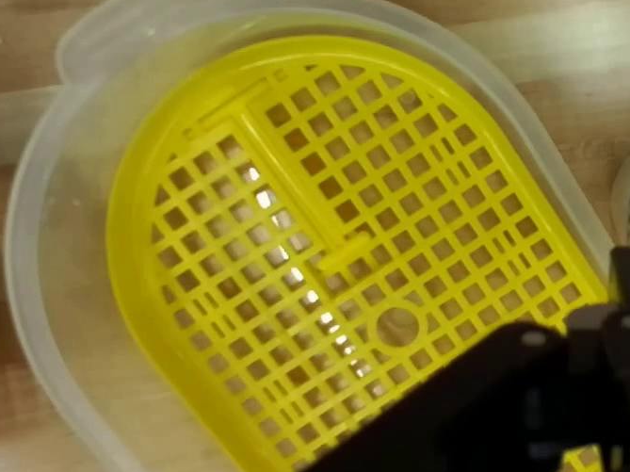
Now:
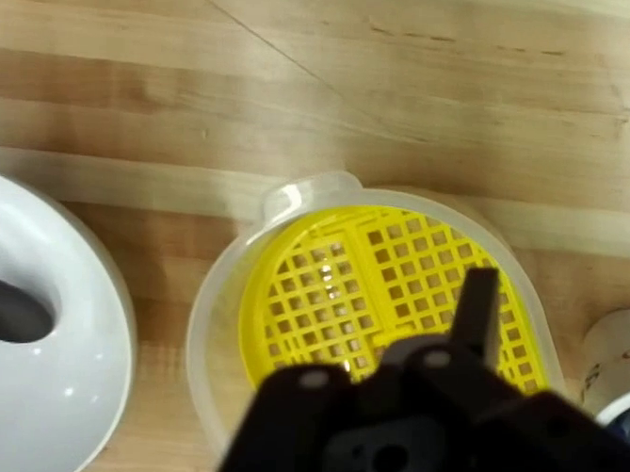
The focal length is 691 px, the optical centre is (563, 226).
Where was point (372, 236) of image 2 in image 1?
[273, 113]
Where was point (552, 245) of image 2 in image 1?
[531, 74]
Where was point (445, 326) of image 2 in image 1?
[414, 218]
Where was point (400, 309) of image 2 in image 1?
[343, 210]
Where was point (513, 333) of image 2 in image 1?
[511, 203]
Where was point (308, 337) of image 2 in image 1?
[225, 287]
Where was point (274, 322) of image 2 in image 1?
[172, 278]
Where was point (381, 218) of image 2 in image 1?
[278, 84]
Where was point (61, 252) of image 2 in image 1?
out of view
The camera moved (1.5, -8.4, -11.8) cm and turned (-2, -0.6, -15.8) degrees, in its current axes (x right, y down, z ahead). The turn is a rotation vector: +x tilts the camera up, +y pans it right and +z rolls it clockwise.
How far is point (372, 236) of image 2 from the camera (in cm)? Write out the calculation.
In image 1: (273, 113)
Lens distortion: small
Without the rotation = (273, 113) rotated by (2, 0.6, 15.8) degrees = (324, 15)
Shift in y = 15 - 236 = -221 px
Pixels from centre = 15 - 226 = -211 px
Depth = (focal length × move down - pixels from centre × move ahead) / shift = (691 × (-8.4) - (-211) × (-11.8)) / (-221) = (-5804.4 - 2489.8) / (-221) = -8294.2 / (-221) = 37.5 cm
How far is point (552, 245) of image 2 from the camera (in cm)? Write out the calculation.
In image 1: (531, 74)
Lens distortion: small
Without the rotation = (531, 74) rotated by (2, 0.6, 15.8) degrees = (584, 47)
Shift in y = 47 - 245 = -198 px
Pixels from centre = 47 - 226 = -179 px
Depth = (focal length × move down - pixels from centre × move ahead) / shift = (691 × (-8.4) - (-179) × (-11.8)) / (-198) = (-5804.4 - 2112.2) / (-198) = -7916.6 / (-198) = 40.0 cm
